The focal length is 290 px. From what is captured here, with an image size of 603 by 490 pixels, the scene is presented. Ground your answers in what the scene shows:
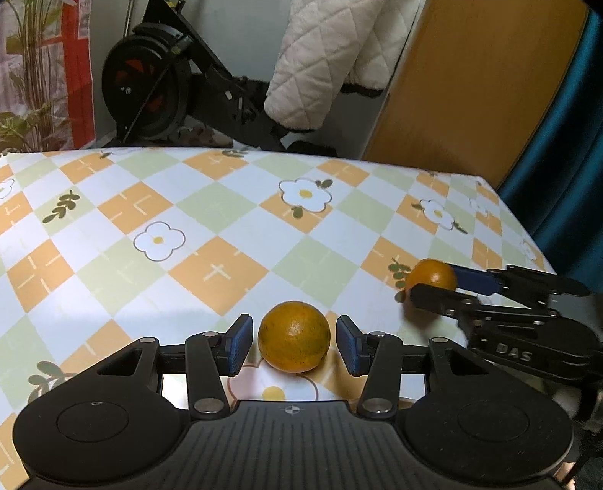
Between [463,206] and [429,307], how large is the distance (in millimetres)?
276

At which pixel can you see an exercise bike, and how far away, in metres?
[154,95], 0.869 metres

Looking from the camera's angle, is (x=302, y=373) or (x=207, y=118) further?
(x=207, y=118)

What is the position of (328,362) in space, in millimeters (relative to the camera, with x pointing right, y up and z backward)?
(19, -80, -185)

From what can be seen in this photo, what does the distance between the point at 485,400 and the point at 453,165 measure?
0.605 meters

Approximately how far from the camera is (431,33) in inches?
14.55

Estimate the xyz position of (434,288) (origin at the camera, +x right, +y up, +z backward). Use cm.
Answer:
(9.6, -3.1, -19.0)

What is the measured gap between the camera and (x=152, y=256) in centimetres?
20.3

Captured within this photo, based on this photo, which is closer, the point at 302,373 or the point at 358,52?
the point at 302,373

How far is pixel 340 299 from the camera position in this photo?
0.223 meters

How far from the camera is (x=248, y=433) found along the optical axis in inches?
1.86

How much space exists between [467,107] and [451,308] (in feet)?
1.556

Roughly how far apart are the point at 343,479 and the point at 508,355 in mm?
133

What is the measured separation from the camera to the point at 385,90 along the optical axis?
0.647 meters

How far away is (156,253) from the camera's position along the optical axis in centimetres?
20.6

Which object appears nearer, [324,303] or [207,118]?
[324,303]

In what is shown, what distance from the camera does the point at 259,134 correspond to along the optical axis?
921mm

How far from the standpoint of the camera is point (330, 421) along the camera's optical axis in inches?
2.05
